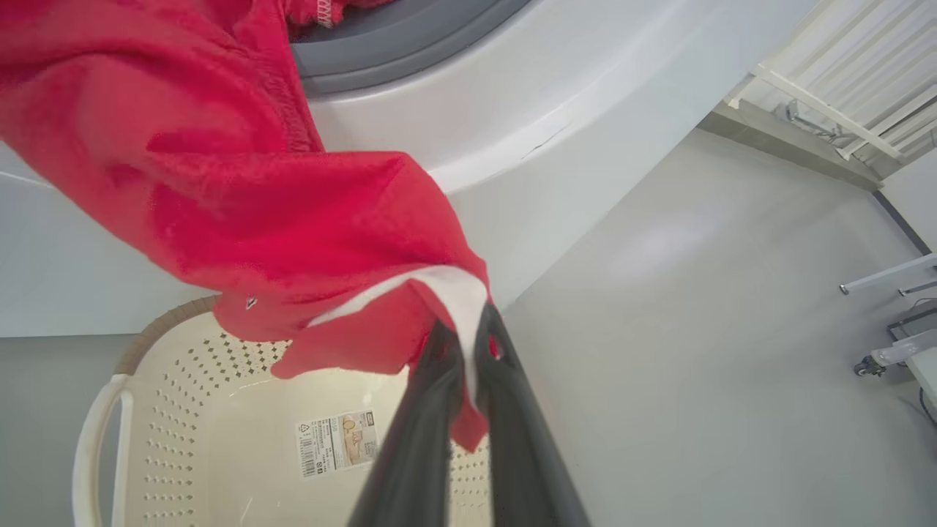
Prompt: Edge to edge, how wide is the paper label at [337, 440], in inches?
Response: 2.0 in

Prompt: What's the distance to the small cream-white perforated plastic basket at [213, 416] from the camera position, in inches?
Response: 13.1 in

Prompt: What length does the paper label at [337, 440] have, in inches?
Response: 3.1 in

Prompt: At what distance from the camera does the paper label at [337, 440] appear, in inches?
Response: 14.4 in

